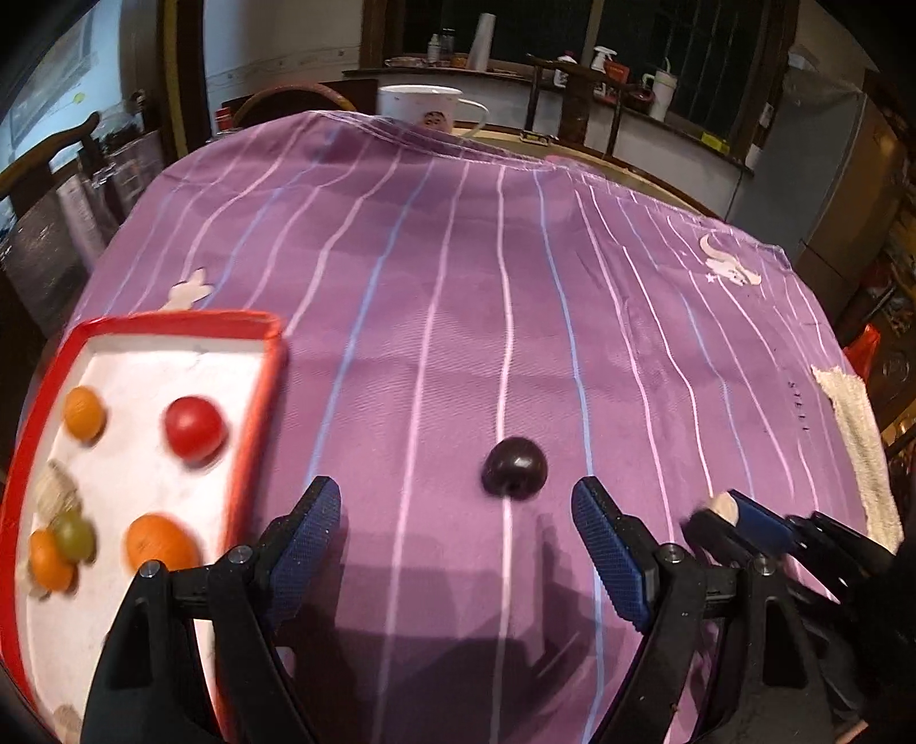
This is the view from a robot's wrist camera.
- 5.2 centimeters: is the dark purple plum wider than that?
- no
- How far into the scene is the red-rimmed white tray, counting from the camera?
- around 16.0 centimeters
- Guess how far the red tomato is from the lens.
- around 12.5 centimeters
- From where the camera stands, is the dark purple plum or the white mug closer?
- the dark purple plum
